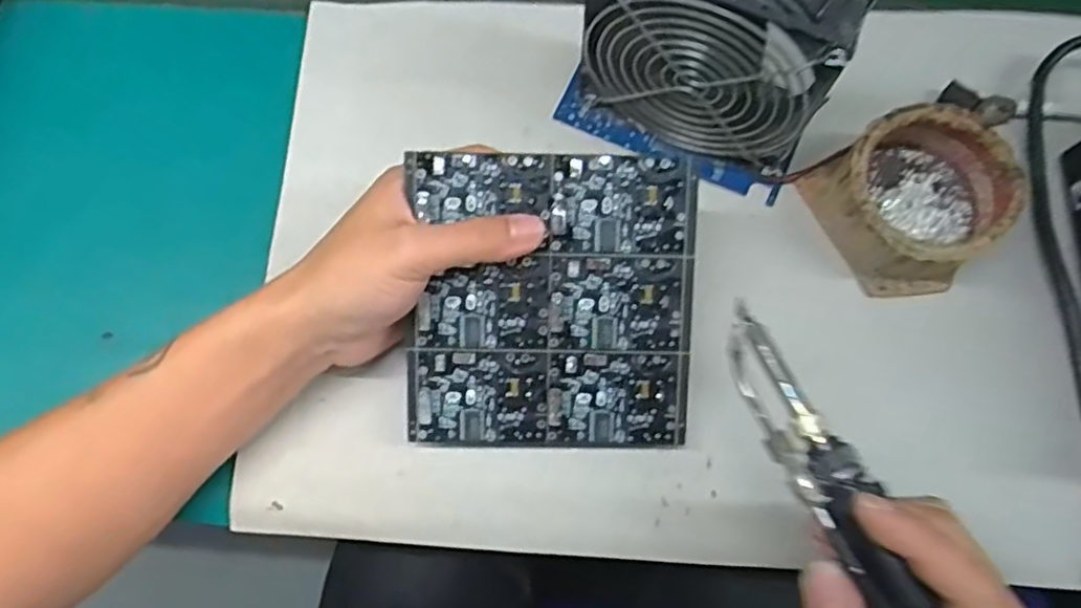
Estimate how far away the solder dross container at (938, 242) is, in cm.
37.1
